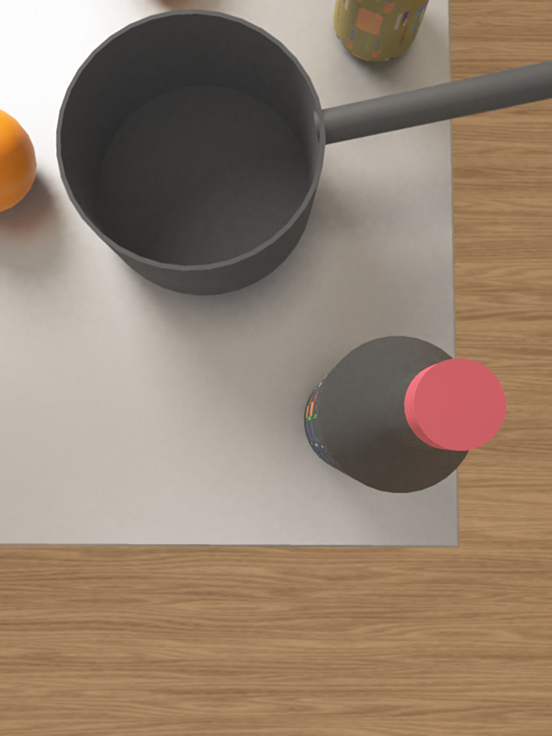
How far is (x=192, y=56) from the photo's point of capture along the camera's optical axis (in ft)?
1.680

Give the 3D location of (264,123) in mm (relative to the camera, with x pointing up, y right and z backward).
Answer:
(186, -8, -551)

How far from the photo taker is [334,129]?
18.02 inches

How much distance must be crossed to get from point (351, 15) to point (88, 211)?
0.231m

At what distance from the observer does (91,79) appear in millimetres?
475

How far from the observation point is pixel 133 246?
542 millimetres

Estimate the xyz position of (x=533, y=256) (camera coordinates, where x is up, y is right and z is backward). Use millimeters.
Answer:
(180, 414, -1165)

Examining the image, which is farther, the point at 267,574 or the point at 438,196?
the point at 267,574

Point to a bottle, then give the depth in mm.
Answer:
(402, 413), 259 mm

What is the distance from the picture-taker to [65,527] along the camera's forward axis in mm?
527

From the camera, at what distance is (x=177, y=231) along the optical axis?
543 millimetres

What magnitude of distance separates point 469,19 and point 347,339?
2.967 ft

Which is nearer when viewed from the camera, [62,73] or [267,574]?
[62,73]

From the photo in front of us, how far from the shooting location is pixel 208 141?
0.549m

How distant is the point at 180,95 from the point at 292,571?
776 millimetres

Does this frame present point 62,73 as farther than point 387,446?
Yes

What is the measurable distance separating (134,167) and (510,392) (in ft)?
2.588

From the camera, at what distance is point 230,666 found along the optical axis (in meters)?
1.106
